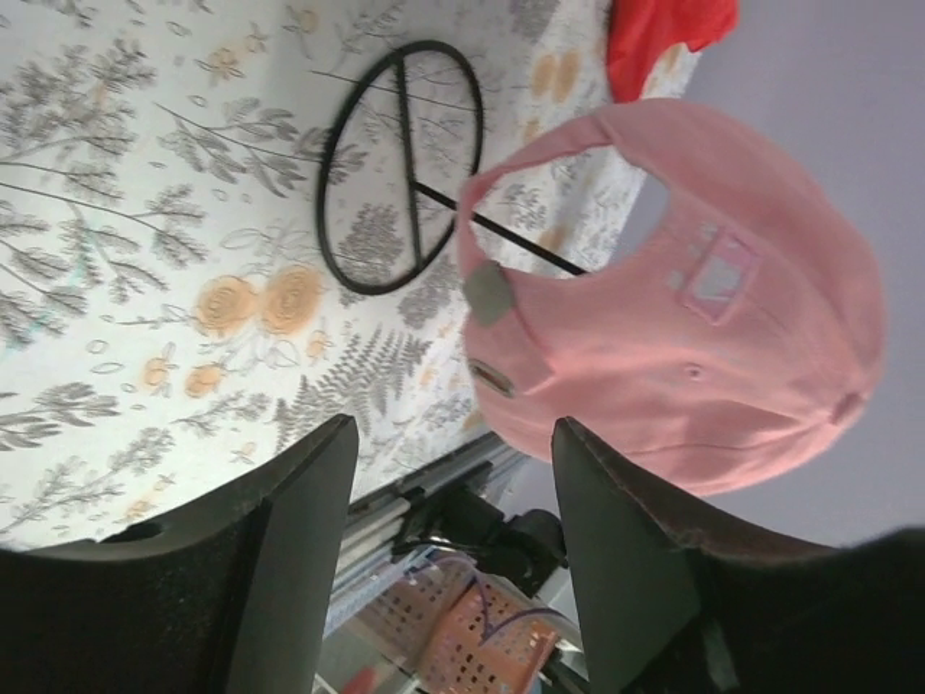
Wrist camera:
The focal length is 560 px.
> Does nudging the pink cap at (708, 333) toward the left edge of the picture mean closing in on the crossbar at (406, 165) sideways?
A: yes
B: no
A
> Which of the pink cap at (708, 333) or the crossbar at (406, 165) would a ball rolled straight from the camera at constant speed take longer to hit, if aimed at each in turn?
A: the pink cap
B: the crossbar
B
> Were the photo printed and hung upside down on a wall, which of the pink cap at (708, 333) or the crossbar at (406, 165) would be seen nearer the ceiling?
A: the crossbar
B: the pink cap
B
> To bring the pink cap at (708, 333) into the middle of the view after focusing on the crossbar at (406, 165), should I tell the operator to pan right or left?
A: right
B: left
A
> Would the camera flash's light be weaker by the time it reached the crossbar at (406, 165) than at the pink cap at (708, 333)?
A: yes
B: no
A
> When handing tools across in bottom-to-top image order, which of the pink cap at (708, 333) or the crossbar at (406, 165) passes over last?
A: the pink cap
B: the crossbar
B
